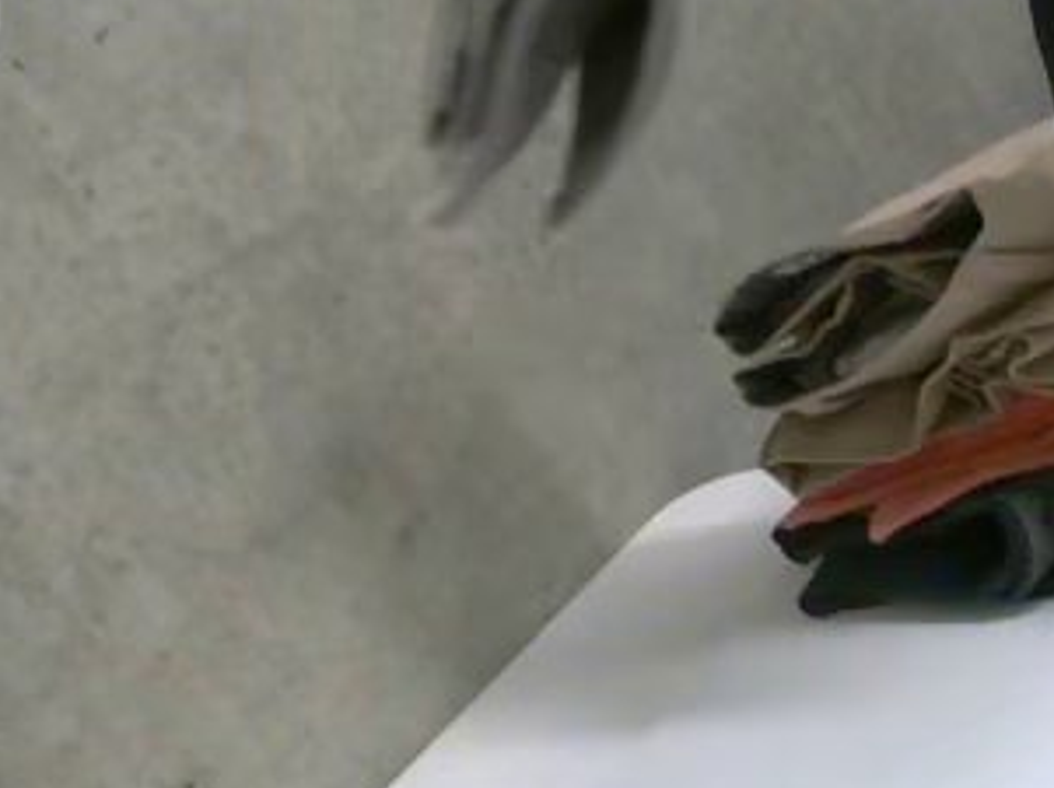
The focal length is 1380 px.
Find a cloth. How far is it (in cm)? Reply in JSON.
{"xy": [1020, 541], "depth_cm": 57.4}
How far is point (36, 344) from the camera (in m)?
0.702
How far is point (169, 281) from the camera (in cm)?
76.3
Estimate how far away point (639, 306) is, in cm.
102.7
